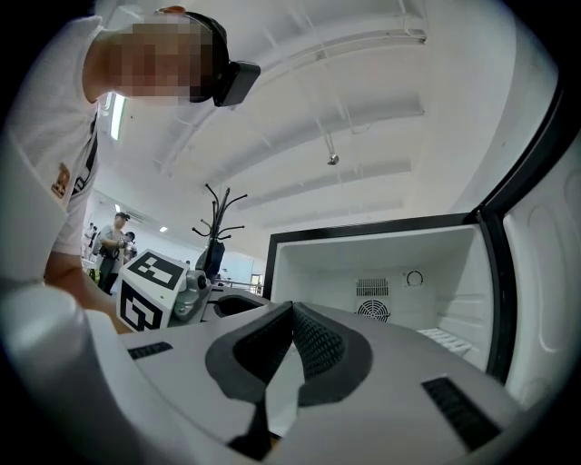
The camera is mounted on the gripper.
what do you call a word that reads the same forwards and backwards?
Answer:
It's called a palindrome.
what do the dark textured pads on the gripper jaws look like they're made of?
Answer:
They look like rubber or a similar soft, flexible plastic.
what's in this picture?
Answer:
A fisheye view past a gripper's dark jaws shows an open white compartment with a black frame, a person with a blurred face leaning in at the left, and a coat-rack-like stand and other people in a bright white room behind.
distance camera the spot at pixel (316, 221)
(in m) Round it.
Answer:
~5.8m
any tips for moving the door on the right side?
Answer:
Swing it slowly by its edge and make sure the gripper and the person's hands are clear before closing it.
